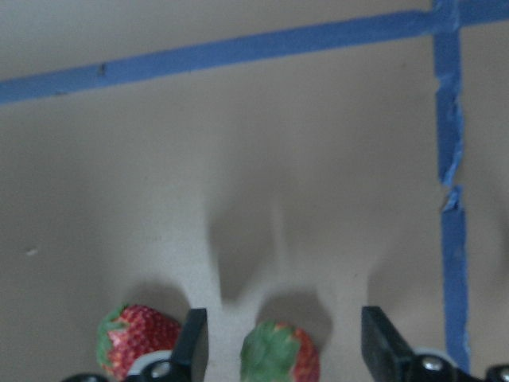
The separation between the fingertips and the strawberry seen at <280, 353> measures 2.2 centimetres.
